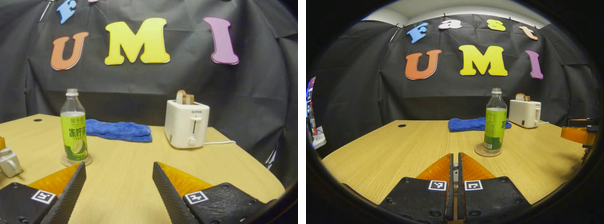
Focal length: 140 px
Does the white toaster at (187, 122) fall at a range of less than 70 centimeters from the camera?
Yes
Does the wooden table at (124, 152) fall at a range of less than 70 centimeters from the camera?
Yes
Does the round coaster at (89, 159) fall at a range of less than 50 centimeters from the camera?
Yes
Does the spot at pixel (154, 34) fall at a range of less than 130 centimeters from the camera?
Yes
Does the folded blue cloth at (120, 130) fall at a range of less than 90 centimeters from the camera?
Yes
